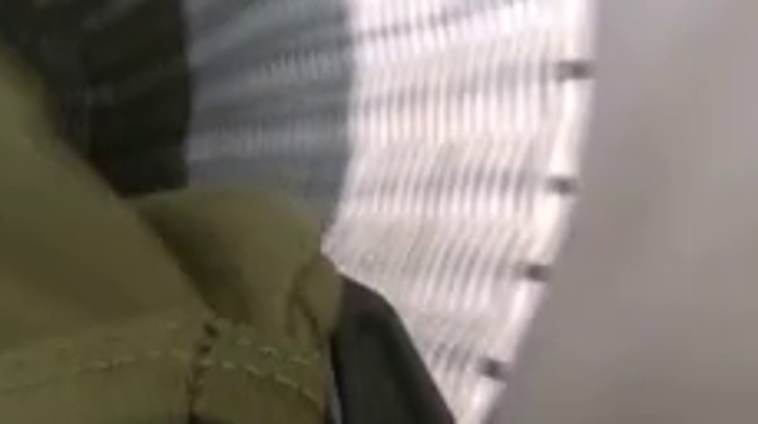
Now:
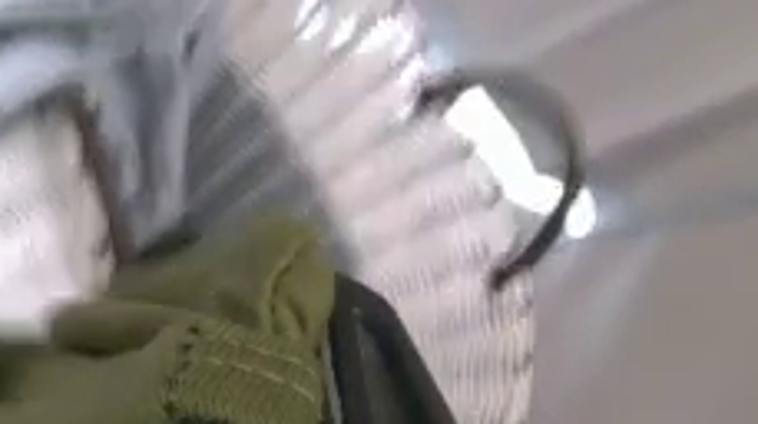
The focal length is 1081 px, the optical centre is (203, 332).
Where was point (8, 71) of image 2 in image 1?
out of view
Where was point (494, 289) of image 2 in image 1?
out of view
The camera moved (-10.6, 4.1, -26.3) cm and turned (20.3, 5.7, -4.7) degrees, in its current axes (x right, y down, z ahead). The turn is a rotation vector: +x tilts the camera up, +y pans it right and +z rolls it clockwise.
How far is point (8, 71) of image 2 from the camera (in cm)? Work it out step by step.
Match in image 1: out of view, so can't triangulate
Depth ~ 52.0 cm
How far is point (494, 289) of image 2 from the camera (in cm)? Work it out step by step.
Match in image 1: out of view, so can't triangulate
Depth ~ 72.4 cm
